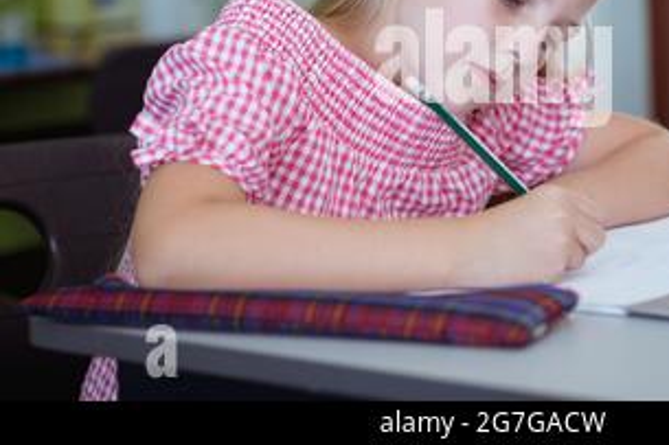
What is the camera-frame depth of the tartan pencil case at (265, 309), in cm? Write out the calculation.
Edge pixels: (24, 309), (565, 316)
Real span across the view: about 29.0 cm
Apparent span = sqrt((565 - 24)^2 + (316 - 309)^2) = 541 px
Focal length: about 1700 px
Depth = focal length * real span / apparent span = 1700 * 29.0 / 541 = 91.1 cm
